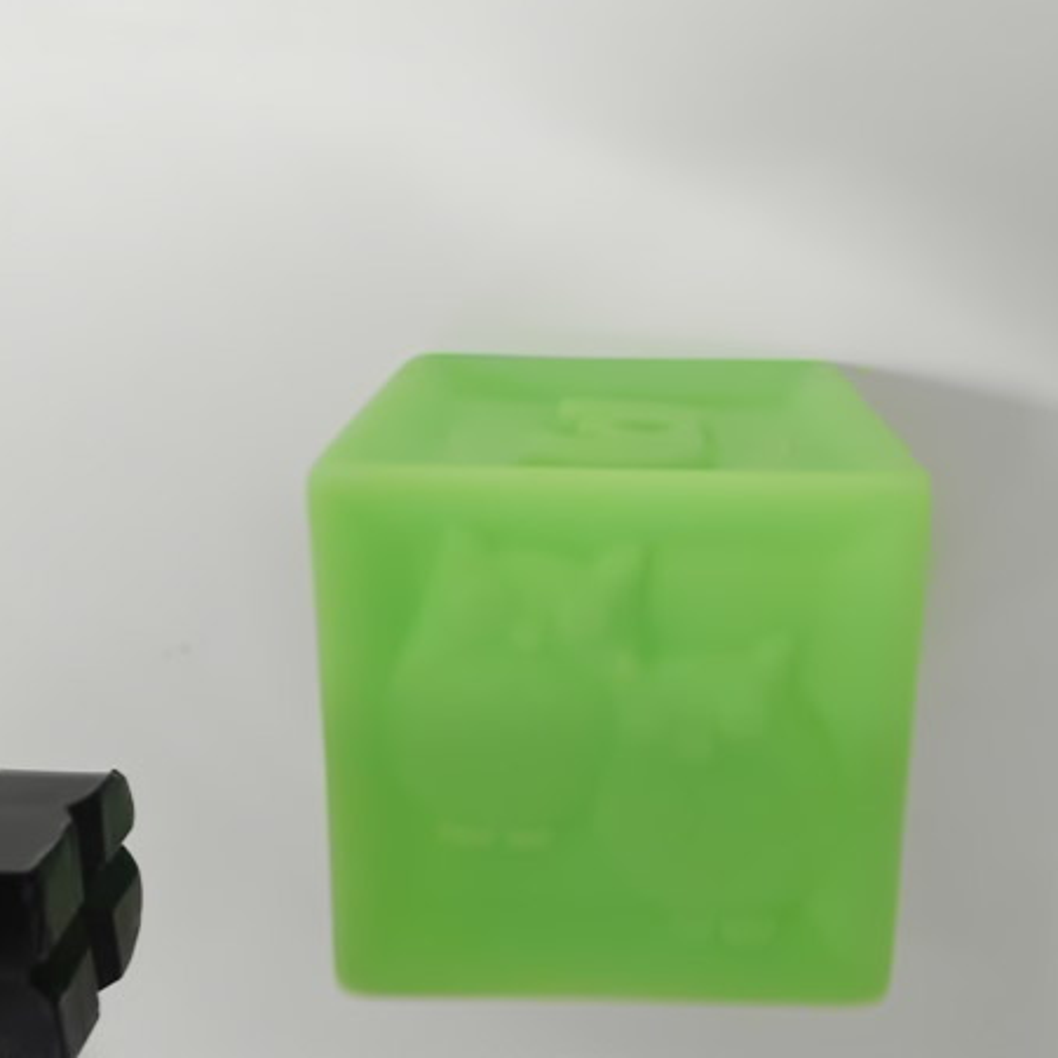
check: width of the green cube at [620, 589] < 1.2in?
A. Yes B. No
B. No
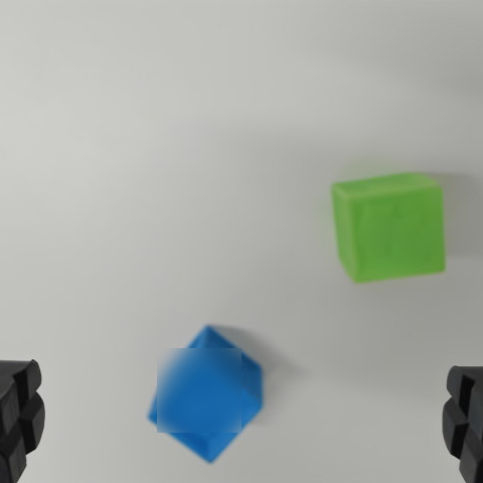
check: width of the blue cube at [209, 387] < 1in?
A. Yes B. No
B. No
